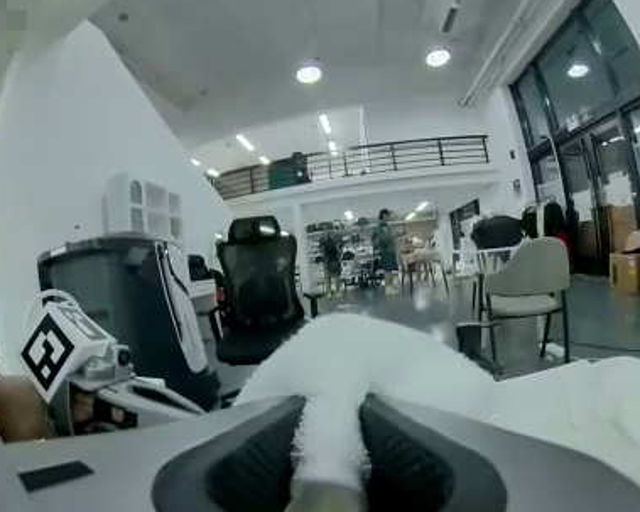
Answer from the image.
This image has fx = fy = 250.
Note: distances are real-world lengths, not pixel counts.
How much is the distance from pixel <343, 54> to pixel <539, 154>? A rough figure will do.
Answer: 5.1 m
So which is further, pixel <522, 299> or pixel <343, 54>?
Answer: pixel <343, 54>
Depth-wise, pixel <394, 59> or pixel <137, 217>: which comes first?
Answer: pixel <137, 217>
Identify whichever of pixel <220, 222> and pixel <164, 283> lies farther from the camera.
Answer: pixel <220, 222>
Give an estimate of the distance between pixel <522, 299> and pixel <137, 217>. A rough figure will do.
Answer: 3.3 m
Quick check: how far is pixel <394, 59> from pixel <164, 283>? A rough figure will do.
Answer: 7.1 m
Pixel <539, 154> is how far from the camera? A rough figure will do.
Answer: 4.3 m
